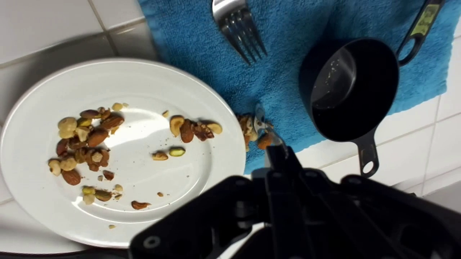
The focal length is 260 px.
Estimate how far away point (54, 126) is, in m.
0.22
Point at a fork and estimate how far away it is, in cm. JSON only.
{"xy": [231, 11], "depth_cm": 21.7}
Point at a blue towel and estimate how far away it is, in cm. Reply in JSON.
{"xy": [293, 22], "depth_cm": 23.8}
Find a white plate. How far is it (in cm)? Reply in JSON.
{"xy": [144, 83], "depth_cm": 21.7}
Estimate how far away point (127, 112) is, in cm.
23.3
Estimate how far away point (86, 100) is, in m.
0.21
